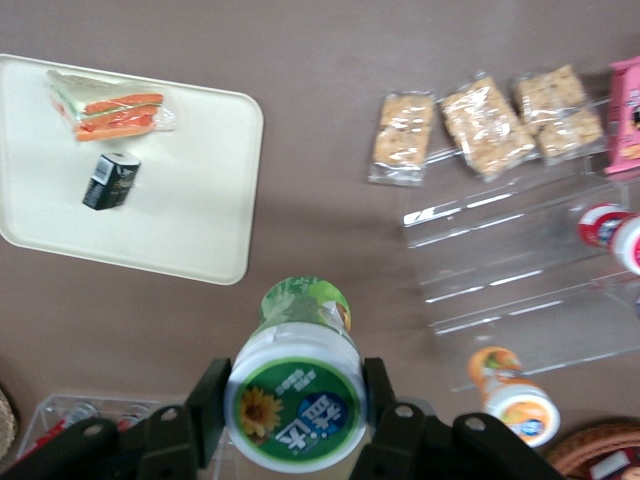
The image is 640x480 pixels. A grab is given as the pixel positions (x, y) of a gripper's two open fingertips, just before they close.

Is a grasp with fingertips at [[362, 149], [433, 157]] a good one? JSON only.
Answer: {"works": true}

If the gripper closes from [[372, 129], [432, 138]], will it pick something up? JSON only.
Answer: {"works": true}

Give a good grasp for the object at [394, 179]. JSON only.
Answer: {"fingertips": [[368, 132], [433, 142]]}

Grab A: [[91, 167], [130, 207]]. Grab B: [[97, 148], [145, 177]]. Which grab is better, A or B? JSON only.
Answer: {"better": "A", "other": "blocked"}

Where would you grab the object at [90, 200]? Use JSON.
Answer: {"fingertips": [[90, 171], [136, 193]]}

